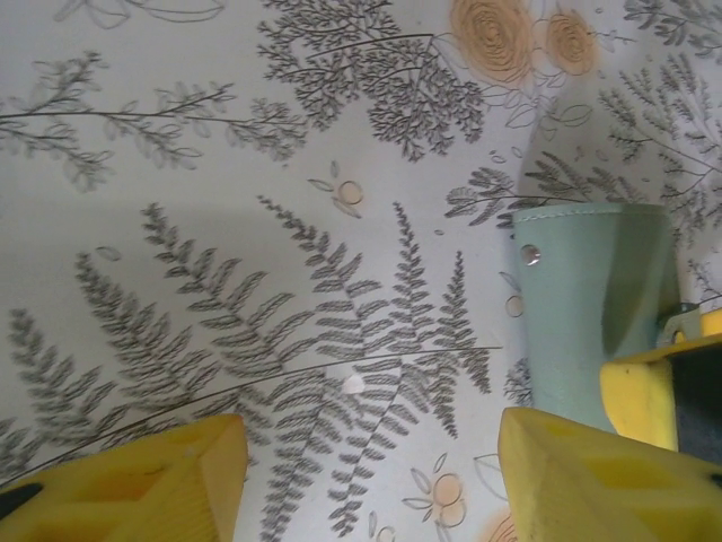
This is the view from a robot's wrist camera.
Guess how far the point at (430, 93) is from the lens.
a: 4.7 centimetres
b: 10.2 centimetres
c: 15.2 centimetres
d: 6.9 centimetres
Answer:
c
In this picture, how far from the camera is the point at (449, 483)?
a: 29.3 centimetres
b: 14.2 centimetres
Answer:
b
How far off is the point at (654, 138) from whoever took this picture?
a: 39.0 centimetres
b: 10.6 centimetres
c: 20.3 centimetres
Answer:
c
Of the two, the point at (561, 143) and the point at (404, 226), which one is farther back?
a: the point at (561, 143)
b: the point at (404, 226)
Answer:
a
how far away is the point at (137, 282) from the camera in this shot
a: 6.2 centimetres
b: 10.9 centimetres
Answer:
b
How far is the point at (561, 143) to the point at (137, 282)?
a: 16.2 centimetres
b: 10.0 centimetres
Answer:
a
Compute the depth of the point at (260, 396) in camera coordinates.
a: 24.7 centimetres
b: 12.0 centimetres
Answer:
b
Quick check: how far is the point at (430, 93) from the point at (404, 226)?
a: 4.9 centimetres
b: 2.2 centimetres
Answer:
a
